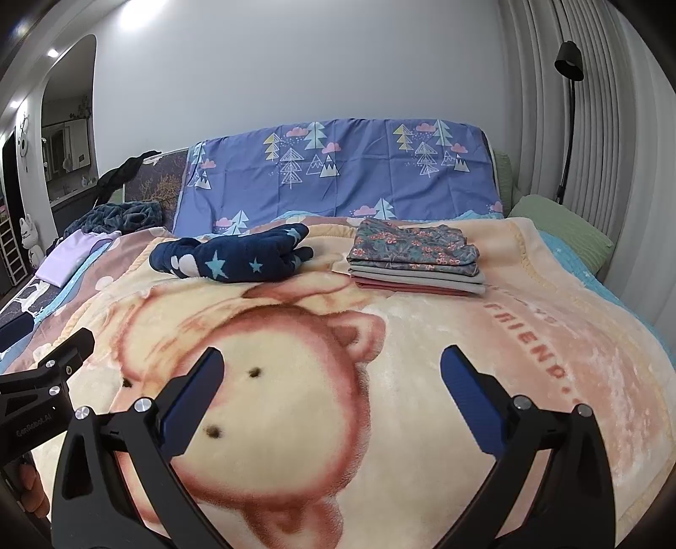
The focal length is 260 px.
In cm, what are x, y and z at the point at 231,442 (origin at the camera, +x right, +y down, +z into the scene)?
(-10.5, 16.9, 21.0)

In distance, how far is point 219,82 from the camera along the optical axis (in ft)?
3.263

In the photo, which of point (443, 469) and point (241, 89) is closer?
point (443, 469)

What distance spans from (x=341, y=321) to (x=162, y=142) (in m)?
1.520

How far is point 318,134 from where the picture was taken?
1033mm

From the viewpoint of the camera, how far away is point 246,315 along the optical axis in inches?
15.17

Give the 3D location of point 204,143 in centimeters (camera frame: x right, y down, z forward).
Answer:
(-65.0, -66.2, 105.9)

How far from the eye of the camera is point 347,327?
1.151 feet

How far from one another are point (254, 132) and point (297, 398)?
1.182 meters

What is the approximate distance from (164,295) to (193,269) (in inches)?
3.48

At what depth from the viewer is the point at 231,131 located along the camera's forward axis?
111.1 cm

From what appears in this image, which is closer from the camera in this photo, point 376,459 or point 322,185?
point 376,459

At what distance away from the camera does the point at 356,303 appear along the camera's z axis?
1.290 feet

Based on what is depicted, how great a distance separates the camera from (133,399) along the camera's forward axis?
0.766 feet

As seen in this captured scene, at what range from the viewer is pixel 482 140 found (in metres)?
1.004

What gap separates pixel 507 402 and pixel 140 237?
1.017 m

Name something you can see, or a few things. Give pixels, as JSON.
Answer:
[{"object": "green pillow", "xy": [562, 228]}, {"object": "floor lamp", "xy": [570, 62]}]

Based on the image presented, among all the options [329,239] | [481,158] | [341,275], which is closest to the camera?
[341,275]
